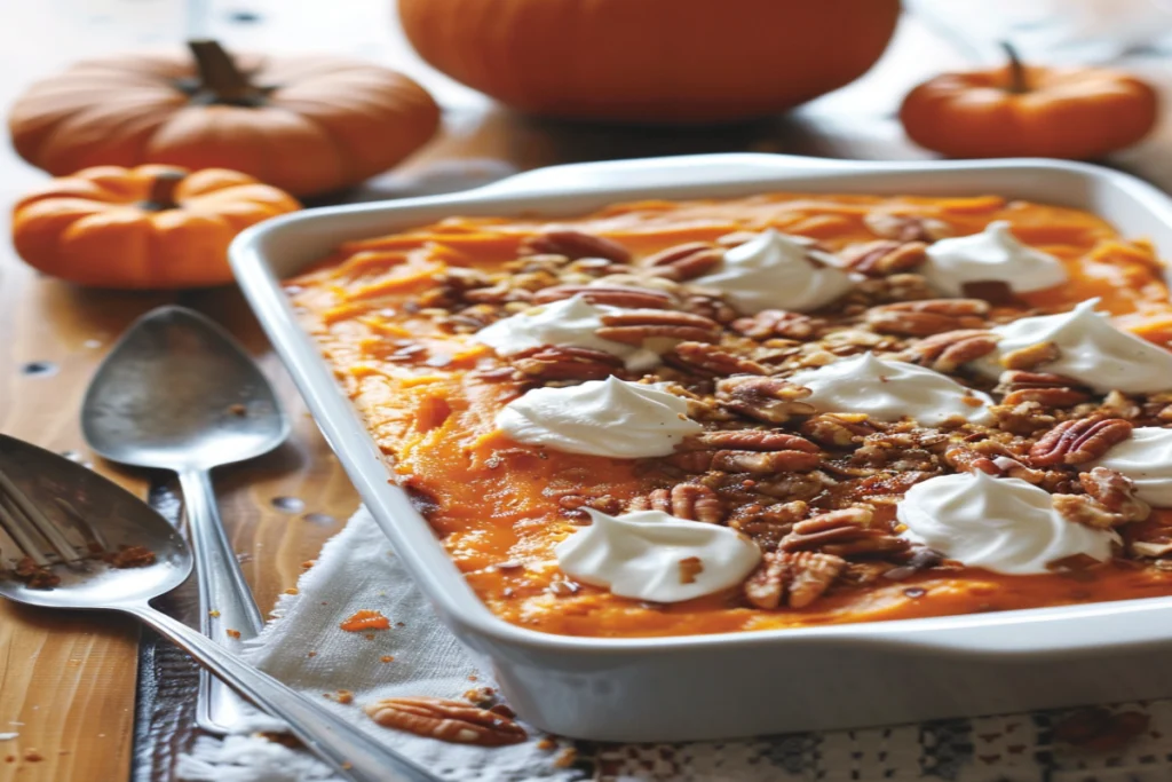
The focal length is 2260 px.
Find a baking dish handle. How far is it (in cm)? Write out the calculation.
Position in the image: (656, 174)
Endpoints: (474, 191), (868, 163)
Size in pixels = sqrt((868 - 474)^2 + (191 - 163)^2) = 395 px
Actual size ≈ 12.1 cm
Depth = focal length * actual size / size in pixels = 2260 * 12.1 / 395 = 69.2 cm
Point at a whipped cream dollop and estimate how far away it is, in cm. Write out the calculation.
Position in the image: (996, 523)
Endpoints: (900, 504), (1109, 549)
Size in pixels = sqrt((1109 - 900)^2 + (549 - 504)^2) = 214 px
Actual size ≈ 4.7 cm
Depth = focal length * actual size / size in pixels = 2260 * 4.7 / 214 = 49.6 cm
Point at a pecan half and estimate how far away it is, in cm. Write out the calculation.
Position in the image: (446, 721)
Endpoints: (364, 707), (528, 736)
Size in pixels = sqrt((528 - 364)^2 + (736 - 707)^2) = 167 px
Actual size ≈ 3.5 cm
Depth = focal length * actual size / size in pixels = 2260 * 3.5 / 167 = 47.4 cm
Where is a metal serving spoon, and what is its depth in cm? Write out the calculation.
Position in the image: (190, 436)
Endpoints: (165, 306), (239, 721)
Size in pixels = sqrt((239 - 165)^2 + (721 - 306)^2) = 422 px
Actual size ≈ 11.3 cm
Depth = focal length * actual size / size in pixels = 2260 * 11.3 / 422 = 60.5 cm
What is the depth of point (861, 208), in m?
0.67
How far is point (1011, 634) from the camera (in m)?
0.45
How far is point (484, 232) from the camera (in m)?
0.66
